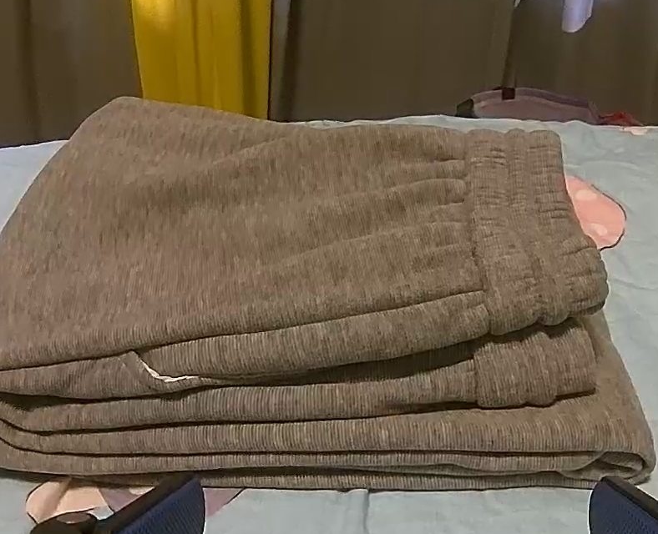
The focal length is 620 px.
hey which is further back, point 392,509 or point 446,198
Point 446,198
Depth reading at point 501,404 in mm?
227 millimeters
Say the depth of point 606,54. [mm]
1173 millimeters
